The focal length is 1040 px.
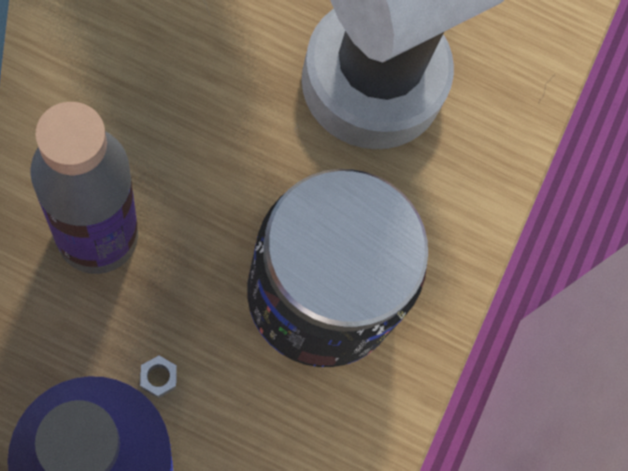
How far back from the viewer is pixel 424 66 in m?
0.59

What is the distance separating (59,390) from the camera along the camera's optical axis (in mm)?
436

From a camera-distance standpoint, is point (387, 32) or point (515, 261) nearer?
point (387, 32)

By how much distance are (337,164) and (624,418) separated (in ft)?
1.32

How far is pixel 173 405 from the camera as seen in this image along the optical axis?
0.58m

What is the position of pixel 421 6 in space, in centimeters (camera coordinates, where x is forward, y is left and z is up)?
(49.4, -5.1, 10.8)

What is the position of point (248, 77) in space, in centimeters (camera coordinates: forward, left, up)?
(64.1, 4.0, 9.7)

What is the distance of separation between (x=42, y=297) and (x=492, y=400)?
944 mm

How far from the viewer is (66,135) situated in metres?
0.46

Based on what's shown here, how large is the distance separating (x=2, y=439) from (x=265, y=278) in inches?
6.86

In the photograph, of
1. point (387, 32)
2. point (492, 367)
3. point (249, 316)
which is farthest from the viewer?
point (492, 367)

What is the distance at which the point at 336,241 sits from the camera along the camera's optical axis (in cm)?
51.2

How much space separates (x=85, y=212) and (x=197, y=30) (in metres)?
0.20

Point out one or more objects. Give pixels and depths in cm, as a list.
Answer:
- nut (152, 365): 57.2 cm
- bottle (84, 189): 48.0 cm
- jar (335, 267): 50.8 cm

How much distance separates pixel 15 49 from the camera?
0.63 m

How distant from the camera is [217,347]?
0.59m

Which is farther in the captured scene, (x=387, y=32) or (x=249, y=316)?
(x=249, y=316)

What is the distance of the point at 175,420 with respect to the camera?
0.57 metres
